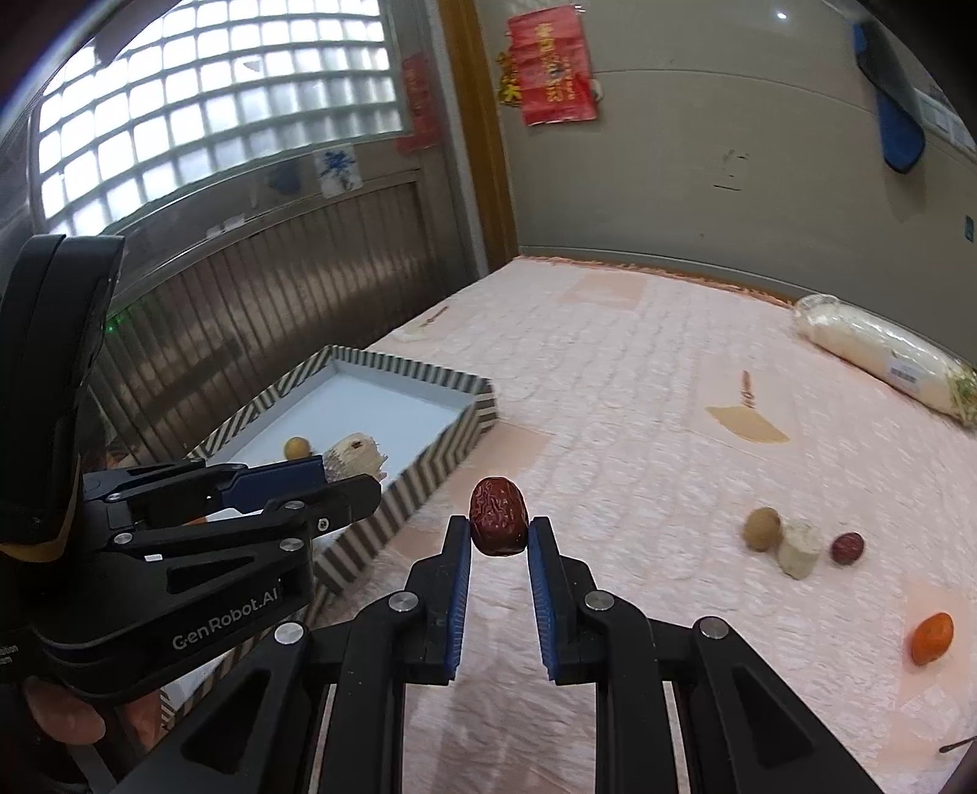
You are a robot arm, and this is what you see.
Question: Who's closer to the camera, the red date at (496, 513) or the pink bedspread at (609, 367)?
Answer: the red date

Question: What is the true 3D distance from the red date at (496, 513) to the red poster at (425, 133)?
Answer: 29.1 inches

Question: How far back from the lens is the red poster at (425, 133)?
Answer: 21.3 inches

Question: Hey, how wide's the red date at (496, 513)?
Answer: 0.8 inches

